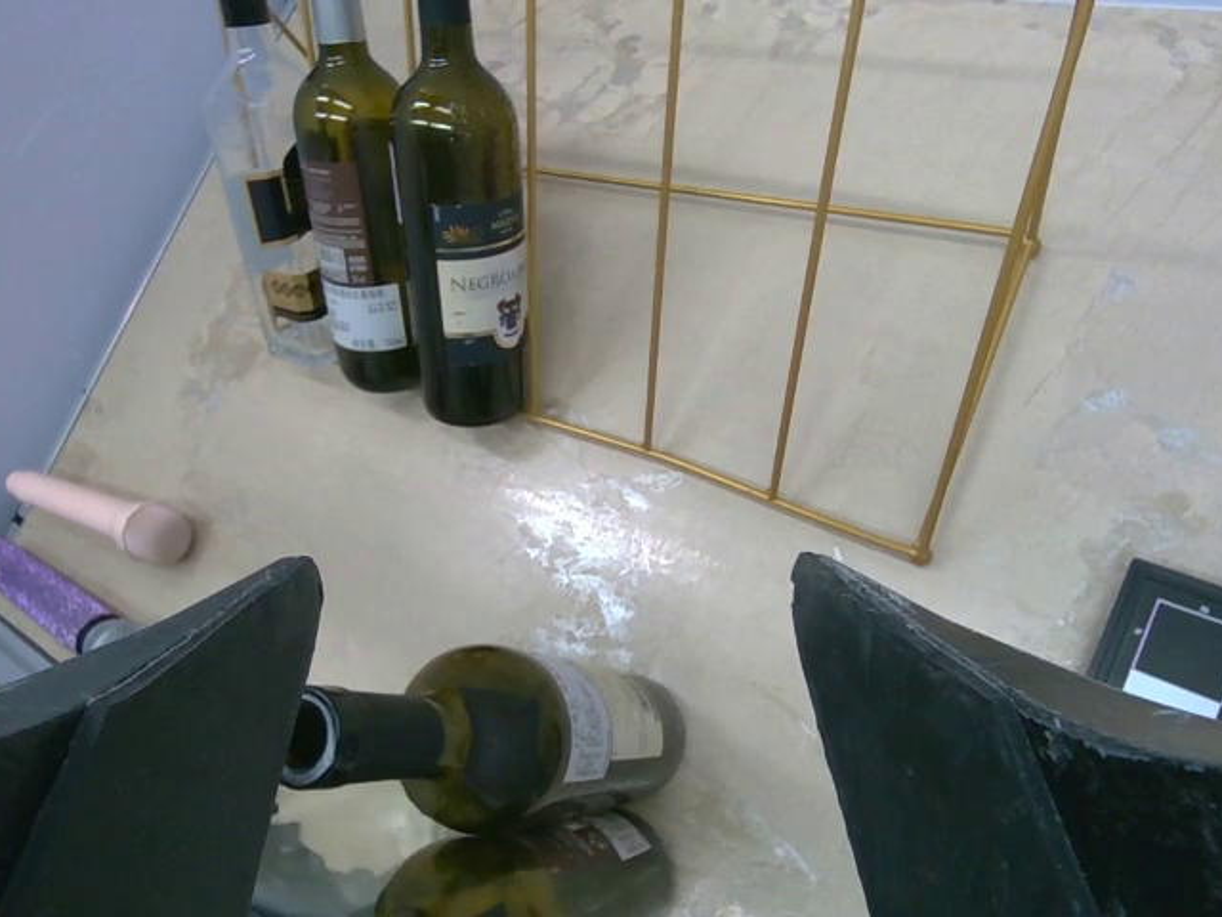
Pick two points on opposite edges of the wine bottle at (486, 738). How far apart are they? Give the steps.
Physical size: about 6.9 cm
Opposite edges: (468, 832), (505, 649)
Apparent size = sqrt((505 - 468)^2 + (832 - 649)^2) = 187 px
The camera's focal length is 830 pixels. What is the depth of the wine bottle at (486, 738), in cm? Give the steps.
Distance = focal length * physical size / apparent size = 830 * 6.9 / 187 = 30.6 cm
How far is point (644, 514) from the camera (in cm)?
52.9
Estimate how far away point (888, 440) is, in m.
0.482
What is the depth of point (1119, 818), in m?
0.075
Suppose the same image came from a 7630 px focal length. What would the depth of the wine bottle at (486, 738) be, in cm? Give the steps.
Distance = focal length * physical size / apparent size = 7630 * 6.9 / 187 = 281.5 cm
